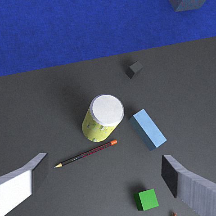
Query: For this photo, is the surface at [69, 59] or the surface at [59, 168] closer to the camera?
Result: surface at [59, 168]
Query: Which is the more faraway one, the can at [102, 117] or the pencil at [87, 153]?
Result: pencil
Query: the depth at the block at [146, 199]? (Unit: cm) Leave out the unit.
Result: 49.5
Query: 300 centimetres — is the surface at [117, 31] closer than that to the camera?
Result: yes
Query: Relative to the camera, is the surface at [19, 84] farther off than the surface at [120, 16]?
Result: no
